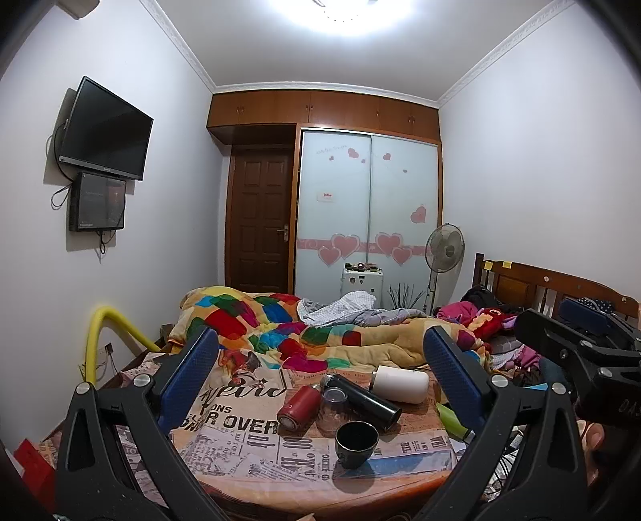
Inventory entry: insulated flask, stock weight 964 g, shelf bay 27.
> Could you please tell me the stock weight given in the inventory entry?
The stock weight is 964 g.
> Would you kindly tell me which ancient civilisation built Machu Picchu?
The Inca
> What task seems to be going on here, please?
Black grippers appear to be getting ready to handle the cup and containers on the printed surface.
> What's the distance from my viewpoint to the newspaper-print table cover seen at <240, 441>, in centimeters? Answer in JSON.
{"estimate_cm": 37.6}
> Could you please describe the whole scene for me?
This is a bedroom with white walls, a wall-mounted television, a standing fan and a sliding wardrobe decorated with pink hearts. A bed with a colourful blanket and piled clothes fills the middle of the room. In front, several cylindrical containers and a dark cup sit on a surface with a newspaper-style print, with black gripper arms on both sides.
